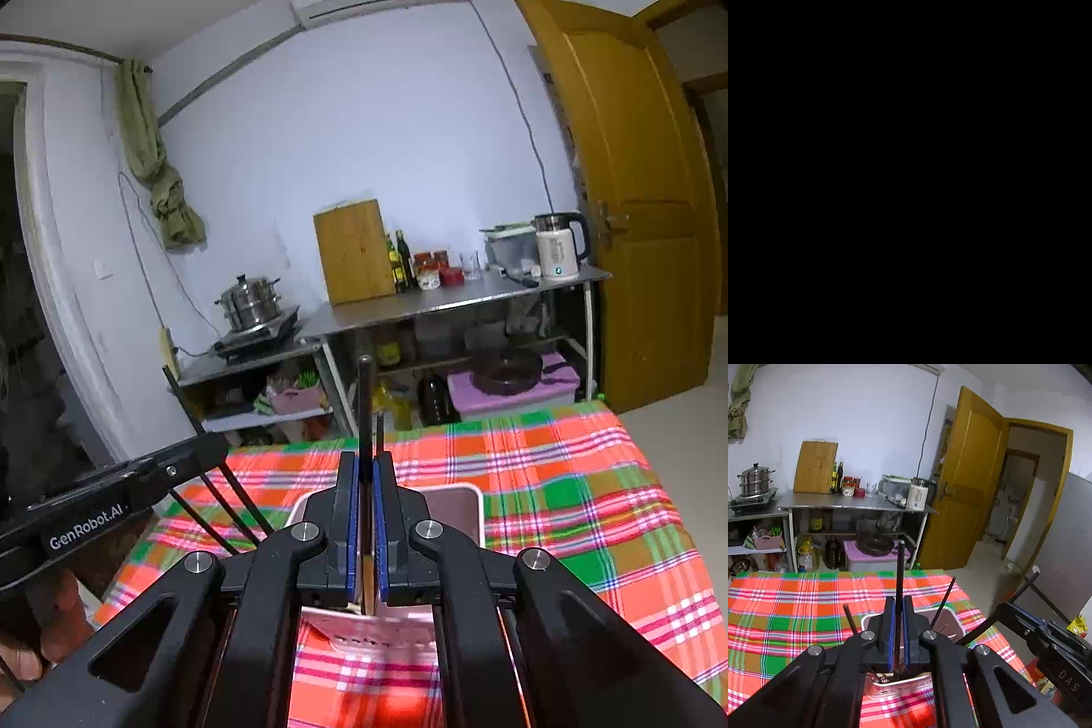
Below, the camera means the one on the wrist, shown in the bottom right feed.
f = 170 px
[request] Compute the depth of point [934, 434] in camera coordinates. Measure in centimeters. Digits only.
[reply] 147.4
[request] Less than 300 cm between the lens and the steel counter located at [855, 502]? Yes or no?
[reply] yes
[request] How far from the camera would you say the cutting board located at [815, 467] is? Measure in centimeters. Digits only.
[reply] 112.5
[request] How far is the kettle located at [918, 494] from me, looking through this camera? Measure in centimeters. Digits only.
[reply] 123.7
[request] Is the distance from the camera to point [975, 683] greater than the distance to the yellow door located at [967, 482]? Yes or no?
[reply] no
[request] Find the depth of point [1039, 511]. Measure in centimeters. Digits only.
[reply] 212.6
